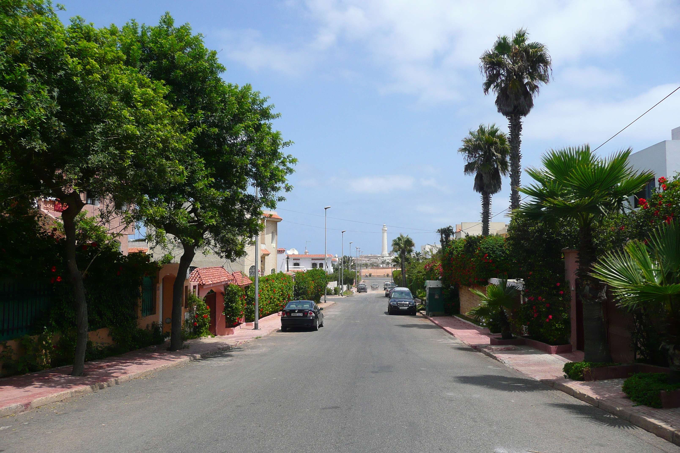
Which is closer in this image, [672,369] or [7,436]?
[7,436]

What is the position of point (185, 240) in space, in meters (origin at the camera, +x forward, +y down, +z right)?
(13.98, 0.40, -4.34)

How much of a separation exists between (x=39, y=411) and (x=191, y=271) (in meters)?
16.2

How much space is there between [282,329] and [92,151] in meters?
18.8

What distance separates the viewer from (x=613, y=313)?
42.1 feet

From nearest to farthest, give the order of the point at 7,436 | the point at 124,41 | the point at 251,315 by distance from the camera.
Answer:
the point at 7,436, the point at 124,41, the point at 251,315

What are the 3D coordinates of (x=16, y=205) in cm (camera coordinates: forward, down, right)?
(1130, -47, -735)

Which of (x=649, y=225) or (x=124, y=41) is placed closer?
(x=649, y=225)

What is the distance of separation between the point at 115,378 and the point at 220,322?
38.3ft

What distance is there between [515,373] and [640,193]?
14159 mm

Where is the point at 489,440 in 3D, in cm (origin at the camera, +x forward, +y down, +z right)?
(628, 270, 188)

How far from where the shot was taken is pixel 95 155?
8992 millimetres

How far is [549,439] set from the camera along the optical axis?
6438 mm

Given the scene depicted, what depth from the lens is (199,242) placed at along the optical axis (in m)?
14.7

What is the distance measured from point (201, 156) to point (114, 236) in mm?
3413

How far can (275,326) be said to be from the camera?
27562 millimetres

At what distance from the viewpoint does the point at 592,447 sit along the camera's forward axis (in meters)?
6.16

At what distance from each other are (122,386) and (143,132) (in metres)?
5.35

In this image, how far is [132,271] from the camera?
14.9 m

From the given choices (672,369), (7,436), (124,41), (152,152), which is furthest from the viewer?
(124,41)

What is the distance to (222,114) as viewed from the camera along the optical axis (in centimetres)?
1429

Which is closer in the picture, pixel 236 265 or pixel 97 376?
pixel 97 376

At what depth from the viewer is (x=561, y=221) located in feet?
38.4
